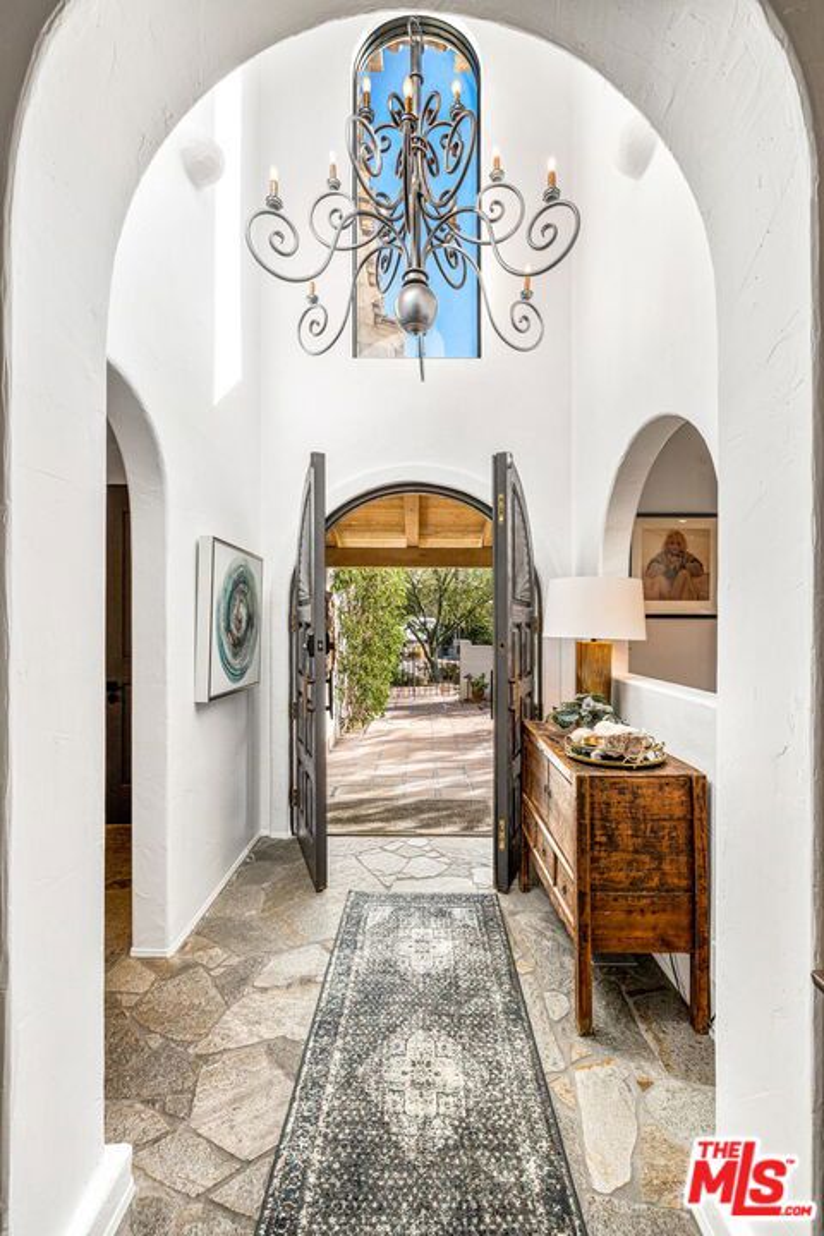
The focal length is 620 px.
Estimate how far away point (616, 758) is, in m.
2.08
